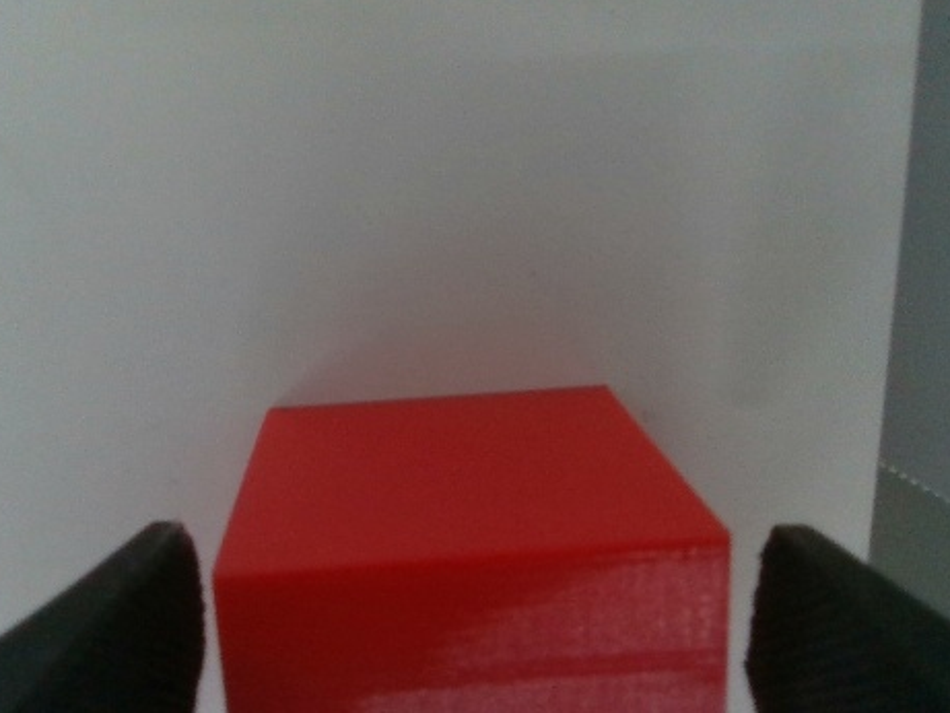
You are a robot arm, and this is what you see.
* **end effector centering move for the red cube near (462, 528):** Left: 0.1in and up: 0.8in.
* **the red cube near (462, 528) camera depth:** 3.9in.
